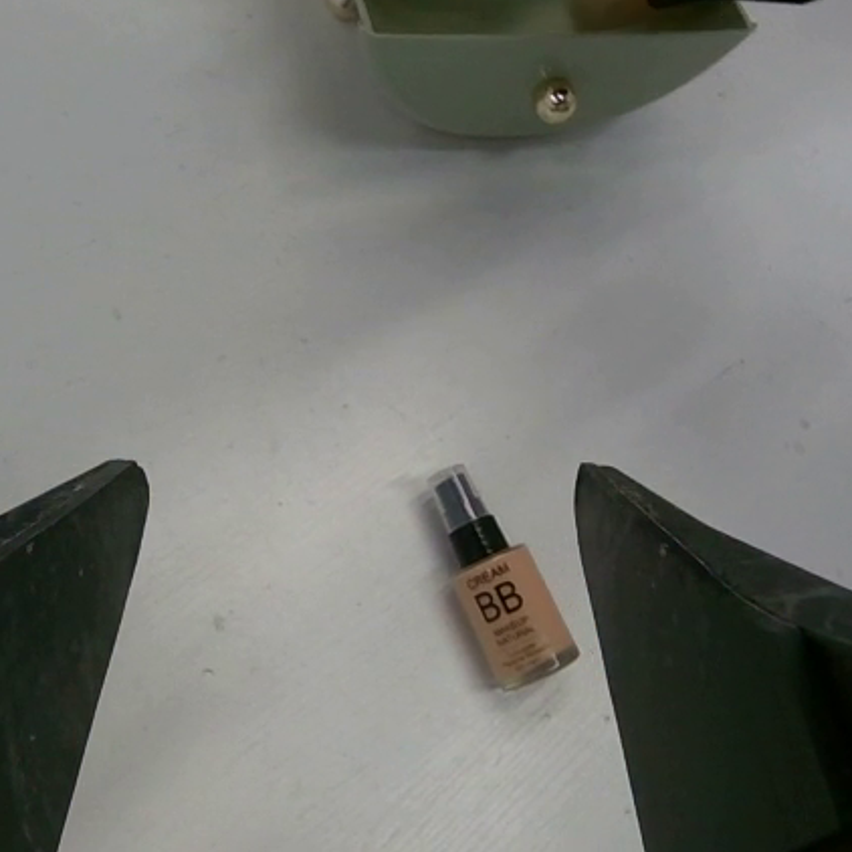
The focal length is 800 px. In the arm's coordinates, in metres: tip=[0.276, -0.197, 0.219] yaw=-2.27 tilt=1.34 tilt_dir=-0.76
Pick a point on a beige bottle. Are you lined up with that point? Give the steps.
Beige bottle: pixel (505, 604)
Where the gripper would land if it went straight down: (256, 641)
Gap right in the picture ~ 0.098 m
Gap up in the picture ~ 0.013 m
Picture right, in the arm's axes = (cos(yaw), sin(yaw)) = (cos(-2.27), sin(-2.27)) = (-0.644, -0.765)
Picture up, in the arm's axes = (-sin(yaw), cos(yaw)) = (0.765, -0.644)
Move = gap right * picture right + gap up * picture up = 0.098 * (-0.644, -0.765) + 0.013 * (0.765, -0.644) = (-0.053, -0.083) m
New position = tip + move = (0.276, -0.197) + (-0.053, -0.083) = (0.223, -0.280) m
Length of the move = sqrt((-0.053)**2 + (-0.083)**2) = 0.098 m
Lined up (within 0.02 m)? 0.098 >= 0.02, so no
